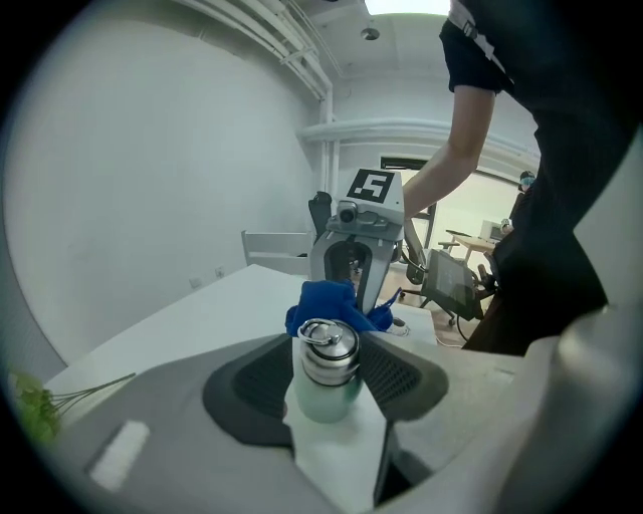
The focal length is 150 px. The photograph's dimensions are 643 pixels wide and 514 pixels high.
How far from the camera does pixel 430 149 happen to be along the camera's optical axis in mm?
1708

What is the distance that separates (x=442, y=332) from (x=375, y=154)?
2.460 m

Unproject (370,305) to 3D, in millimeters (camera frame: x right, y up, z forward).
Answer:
(47, -49, 145)

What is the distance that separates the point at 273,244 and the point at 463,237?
228.2 cm

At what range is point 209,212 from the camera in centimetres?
104.7

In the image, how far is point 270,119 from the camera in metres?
1.289

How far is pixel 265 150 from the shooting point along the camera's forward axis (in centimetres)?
137.3

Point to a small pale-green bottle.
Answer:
[325,387]

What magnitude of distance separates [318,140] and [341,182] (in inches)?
28.12

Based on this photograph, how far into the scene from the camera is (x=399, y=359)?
0.061 m

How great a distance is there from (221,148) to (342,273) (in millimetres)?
1483

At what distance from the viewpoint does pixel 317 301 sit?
0.454 ft

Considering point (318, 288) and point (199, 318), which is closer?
point (318, 288)

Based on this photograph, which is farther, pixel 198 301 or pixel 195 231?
pixel 195 231

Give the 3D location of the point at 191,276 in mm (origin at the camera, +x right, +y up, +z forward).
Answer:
(-1070, -156, 1003)

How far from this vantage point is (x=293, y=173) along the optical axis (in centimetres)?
187.2

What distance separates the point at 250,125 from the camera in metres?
1.120

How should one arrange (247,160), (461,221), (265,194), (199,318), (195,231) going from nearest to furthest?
(199,318) < (195,231) < (247,160) < (265,194) < (461,221)
